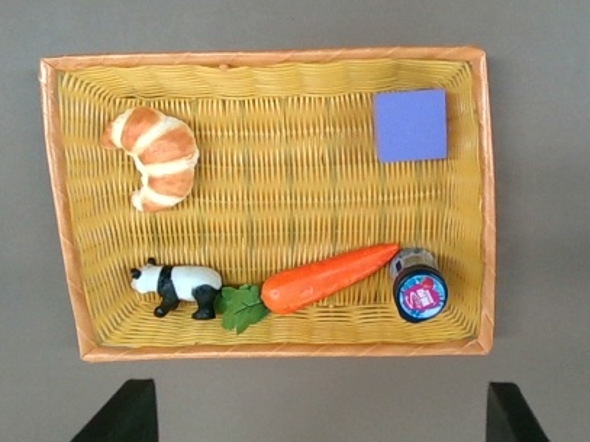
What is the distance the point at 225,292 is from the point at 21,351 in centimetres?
24.3

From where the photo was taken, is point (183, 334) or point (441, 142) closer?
point (441, 142)

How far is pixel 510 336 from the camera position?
0.578 meters

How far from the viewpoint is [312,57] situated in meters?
0.489

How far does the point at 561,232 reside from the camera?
0.552m

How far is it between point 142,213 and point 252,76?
186 mm

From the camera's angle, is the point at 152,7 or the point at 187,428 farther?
the point at 187,428

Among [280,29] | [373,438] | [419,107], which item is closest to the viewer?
[419,107]

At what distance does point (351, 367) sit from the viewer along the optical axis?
60.4 cm

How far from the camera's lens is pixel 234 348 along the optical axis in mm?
543

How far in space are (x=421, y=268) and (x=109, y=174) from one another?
32.2 centimetres

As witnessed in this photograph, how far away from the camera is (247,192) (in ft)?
1.890

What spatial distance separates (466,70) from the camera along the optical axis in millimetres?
485

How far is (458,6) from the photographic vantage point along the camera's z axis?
0.523m

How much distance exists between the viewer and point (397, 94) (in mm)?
482

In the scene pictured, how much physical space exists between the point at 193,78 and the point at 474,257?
0.311 metres

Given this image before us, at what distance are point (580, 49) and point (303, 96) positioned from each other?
276 millimetres

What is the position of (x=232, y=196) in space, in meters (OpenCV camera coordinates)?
(-0.062, -0.025, 0.578)

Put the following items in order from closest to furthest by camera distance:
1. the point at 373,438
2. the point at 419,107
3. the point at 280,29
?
the point at 419,107 < the point at 280,29 < the point at 373,438

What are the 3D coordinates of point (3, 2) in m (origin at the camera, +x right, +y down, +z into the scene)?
(-0.282, -0.213, 0.570)

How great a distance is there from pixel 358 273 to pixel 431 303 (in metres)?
0.089

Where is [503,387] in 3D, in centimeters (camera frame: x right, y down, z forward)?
(5.4, 4.3, 14.2)
